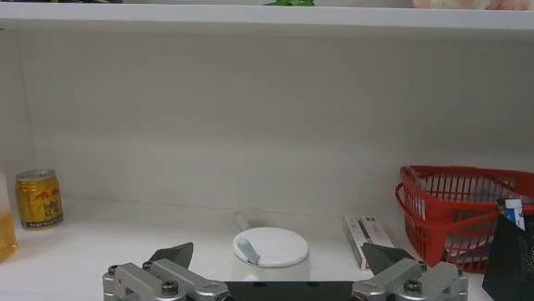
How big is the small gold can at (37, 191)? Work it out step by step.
True span ≈ 10.1 cm
Edge pixels: (34, 169), (43, 228)
Apparent span = √((43 - 34)² + (228 - 169)²) = 60 px
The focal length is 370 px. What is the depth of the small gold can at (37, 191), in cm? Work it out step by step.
Depth = focal length · true span / apparent span = 370 · 10.1 / 60 = 62.3 cm
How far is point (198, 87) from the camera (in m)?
0.67
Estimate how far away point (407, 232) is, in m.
0.63
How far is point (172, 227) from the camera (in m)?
0.65
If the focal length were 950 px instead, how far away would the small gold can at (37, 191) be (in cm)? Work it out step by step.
Depth = focal length · true span / apparent span = 950 · 10.1 / 60 = 159.9 cm
